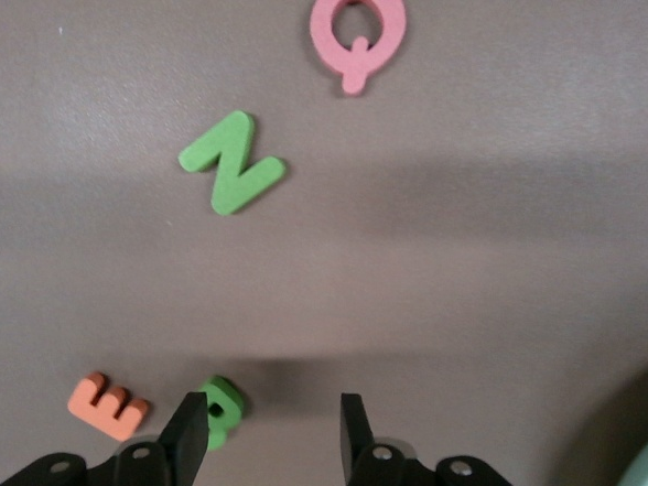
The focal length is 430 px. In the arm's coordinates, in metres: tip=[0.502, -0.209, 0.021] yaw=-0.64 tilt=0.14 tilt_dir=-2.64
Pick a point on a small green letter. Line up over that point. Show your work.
Small green letter: pixel (219, 410)
Spot straight below the gripper: (279, 392)
Gap right in the picture: about -0.028 m
Gap up in the picture: about -0.008 m
Picture right, in the arm's axes = (cos(yaw), sin(yaw)) = (cos(-0.64), sin(-0.64)) = (0.802, -0.597)
Picture up, in the arm's axes = (-sin(yaw), cos(yaw)) = (0.597, 0.802)
Move = gap right * picture right + gap up * picture up = -0.028 * (0.802, -0.597) + (-0.008) * (0.597, 0.802) = (-0.027, 0.010) m
Target = tip + move = (0.502, -0.209) + (-0.027, 0.010) = (0.475, -0.199) m
Distance to move = sqrt((-0.027)^2 + 0.010^2) = 0.029 m
Lined up to begin with (within 0.02 m)? 0.029 >= 0.02, so no
